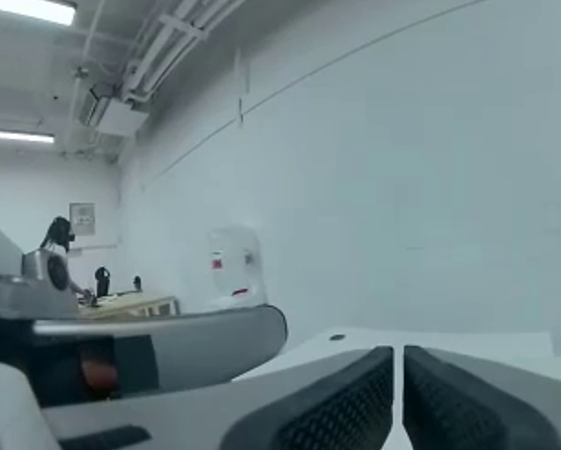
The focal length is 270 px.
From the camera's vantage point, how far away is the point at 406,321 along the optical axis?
1.123 meters

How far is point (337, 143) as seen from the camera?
1.349 metres

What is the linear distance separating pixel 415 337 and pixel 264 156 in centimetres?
139.7

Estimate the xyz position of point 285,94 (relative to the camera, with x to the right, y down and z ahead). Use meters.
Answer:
(-0.004, -0.790, 1.641)

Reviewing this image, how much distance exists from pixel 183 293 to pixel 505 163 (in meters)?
3.147

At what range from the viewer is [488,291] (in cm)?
82.7

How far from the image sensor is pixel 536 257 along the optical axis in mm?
678

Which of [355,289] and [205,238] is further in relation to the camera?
[205,238]

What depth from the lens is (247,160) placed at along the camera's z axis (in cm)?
197.2

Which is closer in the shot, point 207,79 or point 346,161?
point 346,161

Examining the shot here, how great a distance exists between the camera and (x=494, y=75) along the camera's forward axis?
730mm

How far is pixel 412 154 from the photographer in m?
1.037

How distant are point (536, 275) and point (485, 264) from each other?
0.656 feet

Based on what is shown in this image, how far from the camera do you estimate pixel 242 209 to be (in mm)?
2052

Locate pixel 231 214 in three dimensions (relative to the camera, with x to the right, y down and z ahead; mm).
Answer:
(-367, -73, 2175)

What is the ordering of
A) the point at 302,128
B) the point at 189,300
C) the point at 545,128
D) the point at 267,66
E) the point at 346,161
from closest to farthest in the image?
the point at 545,128 → the point at 346,161 → the point at 302,128 → the point at 267,66 → the point at 189,300

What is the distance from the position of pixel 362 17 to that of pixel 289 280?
5.048 feet

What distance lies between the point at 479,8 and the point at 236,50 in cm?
184.4

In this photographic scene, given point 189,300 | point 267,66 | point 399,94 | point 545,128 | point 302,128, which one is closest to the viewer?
point 545,128

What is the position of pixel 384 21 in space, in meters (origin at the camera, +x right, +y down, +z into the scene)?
(0.423, -0.998, 1.081)

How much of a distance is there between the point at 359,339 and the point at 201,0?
2098 mm

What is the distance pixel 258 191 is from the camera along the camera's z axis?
1.885 metres

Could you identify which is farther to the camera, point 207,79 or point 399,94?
point 207,79
